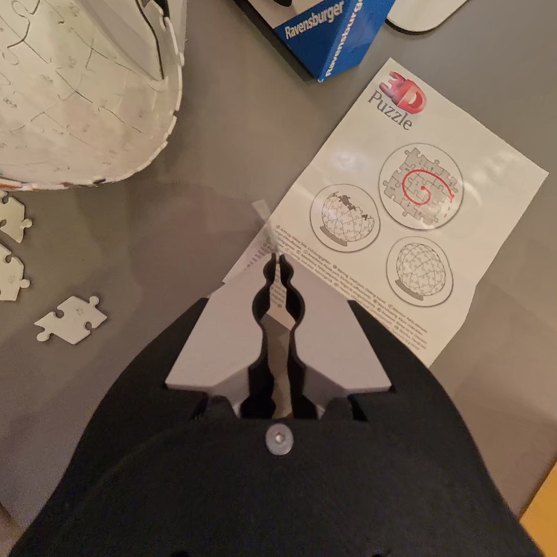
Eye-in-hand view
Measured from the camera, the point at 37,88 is 5.4 in away.
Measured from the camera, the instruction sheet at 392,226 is 6.6 in away.
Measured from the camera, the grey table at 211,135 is 6.6 in away.
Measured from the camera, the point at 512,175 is 6.9 in away.
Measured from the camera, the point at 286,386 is 6.2 in away.
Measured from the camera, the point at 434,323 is 6.4 in away.
